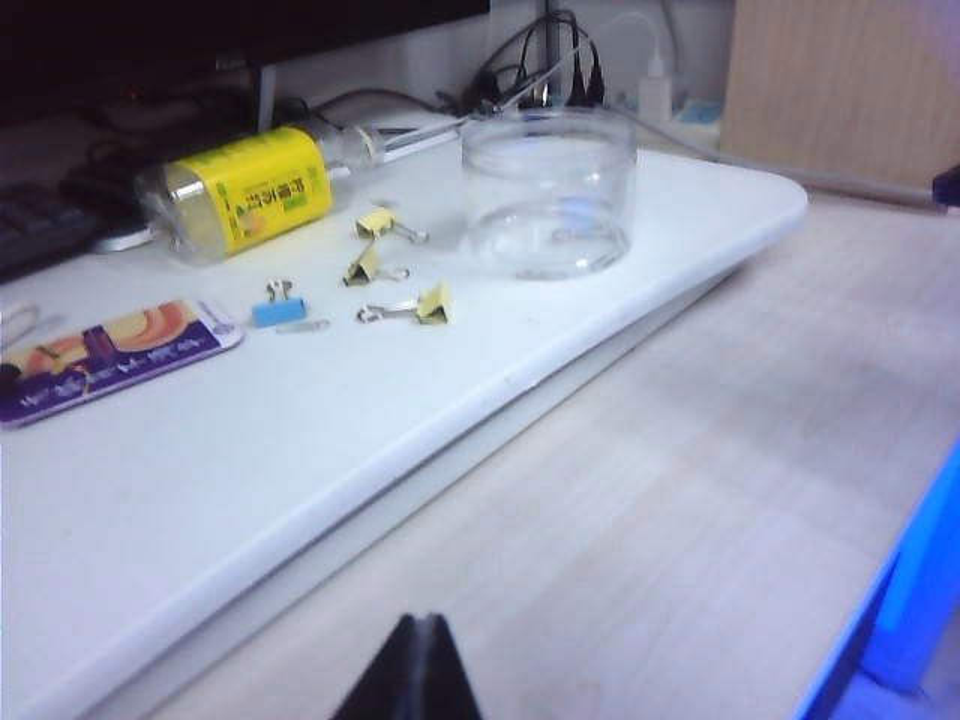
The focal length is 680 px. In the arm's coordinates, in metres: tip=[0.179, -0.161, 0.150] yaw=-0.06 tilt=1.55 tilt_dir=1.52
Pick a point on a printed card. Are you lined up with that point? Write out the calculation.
Printed card: at (111, 354)
Spot straight below the gripper: below the picture
Gap right in the picture ≈ -0.192 m
Gap up in the picture ≈ 0.230 m
Picture right, in the arm's axes = (cos(yaw), sin(yaw)) = (cos(-0.06), sin(-0.06)) = (0.998, -0.060)
Picture up, in the arm's axes = (-sin(yaw), cos(yaw)) = (0.060, 0.998)
Move = gap right × picture right + gap up × picture up = -0.192 × (0.998, -0.060) + 0.230 × (0.060, 0.998) = (-0.178, 0.241) m
Target = tip + move = (0.179, -0.161) + (-0.178, 0.241) = (0.001, 0.080) m
Length of the move = √((-0.178)² + 0.241²) = 0.300 m
Lined up (within 0.02 m)? 0.300 ≥ 0.02, so no
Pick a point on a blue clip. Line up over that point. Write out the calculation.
Blue clip: at (278, 311)
Spot straight below the gripper: below the picture
Gap right in the picture ≈ -0.116 m
Gap up in the picture ≈ 0.262 m
Picture right, in the arm's axes = (cos(yaw), sin(yaw)) = (cos(-0.06), sin(-0.06)) = (0.998, -0.060)
Picture up, in the arm's axes = (-sin(yaw), cos(yaw)) = (0.060, 0.998)
Move = gap right × picture right + gap up × picture up = -0.116 × (0.998, -0.060) + 0.262 × (0.060, 0.998) = (-0.100, 0.268) m
Target = tip + move = (0.179, -0.161) + (-0.100, 0.268) = (0.079, 0.107) m
Length of the move = √((-0.100)² + 0.268²) = 0.286 m
Lined up before moving (within 0.02 m)? 0.286 ≥ 0.02, so no
